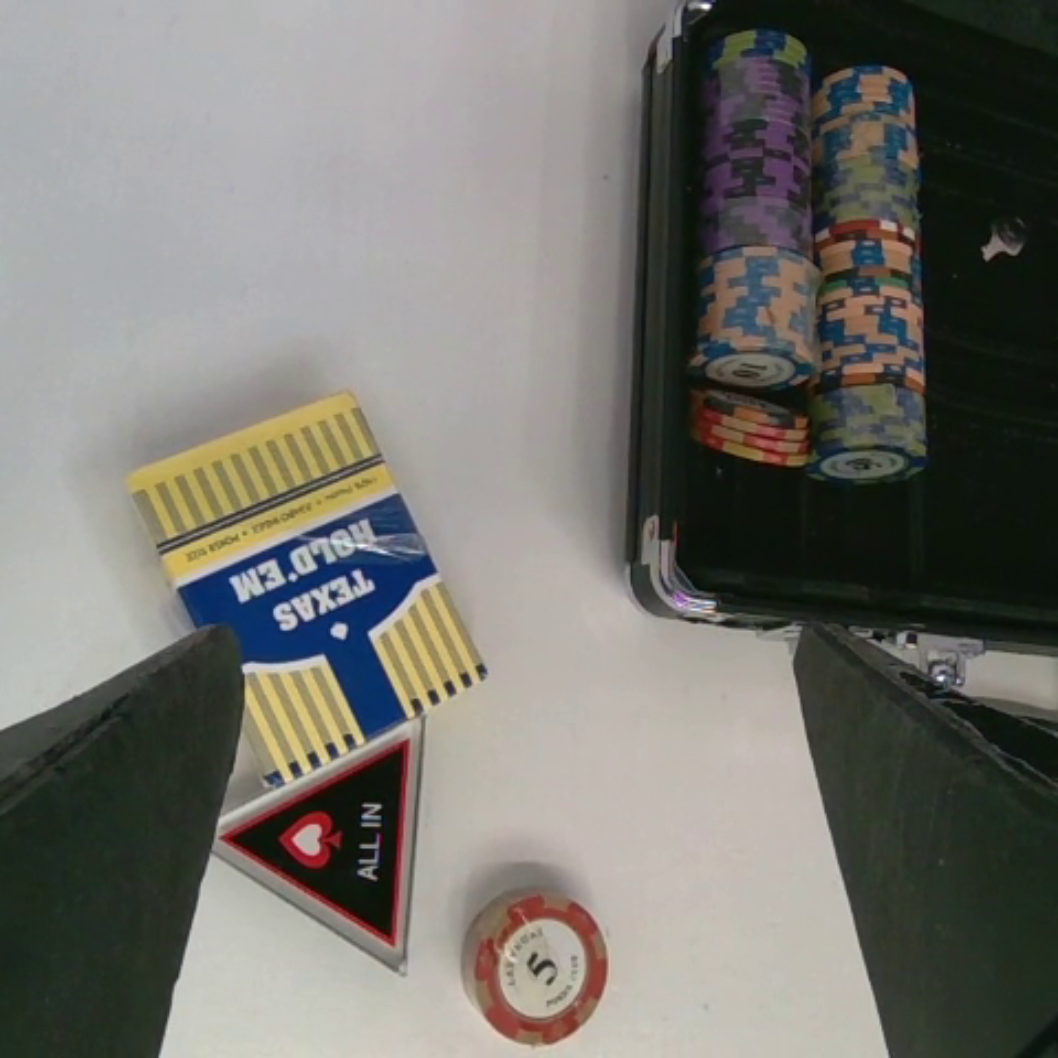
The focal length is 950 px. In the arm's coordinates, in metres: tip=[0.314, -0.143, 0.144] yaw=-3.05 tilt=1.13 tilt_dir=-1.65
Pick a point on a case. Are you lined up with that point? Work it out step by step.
Case: pixel (968, 560)
Going straight down, the gripper lands at: (377, 688)
Error right in the picture ~ 0.212 m
Error up in the picture ~ 0.048 m
Picture right, in the arm's axes = (cos(yaw), sin(yaw)) = (cos(-3.05), sin(-3.05)) = (-0.996, -0.091)
Picture up, in the arm's axes = (-sin(yaw), cos(yaw)) = (0.091, -0.996)
Move = error right * picture right + error up * picture up = 0.212 * (-0.996, -0.091) + 0.048 * (0.091, -0.996) = (-0.207, -0.067) m
Target = tip + move = (0.314, -0.143) + (-0.207, -0.067) = (0.107, -0.210) m
Length of the move = sqrt((-0.207)**2 + (-0.067)**2) = 0.218 m
Lined up (within 0.02 m)? 0.218 >= 0.02, so no
